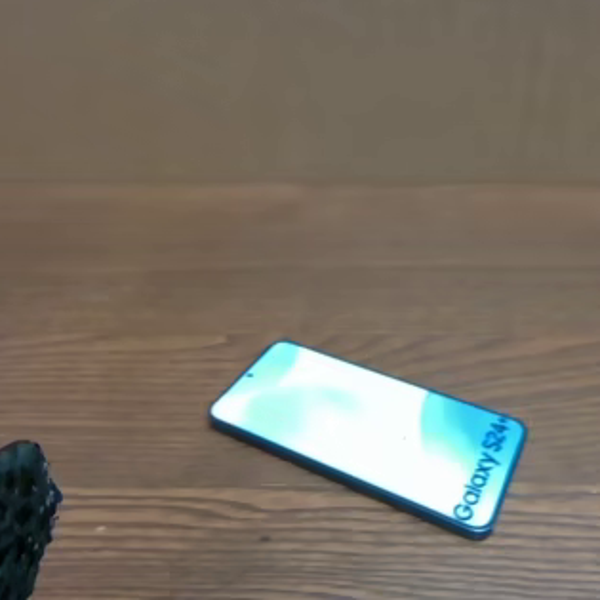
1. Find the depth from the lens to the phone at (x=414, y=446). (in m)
It's roughly 0.311 meters from the lens.
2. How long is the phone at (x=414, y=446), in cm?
It's about 15.5 centimeters long.
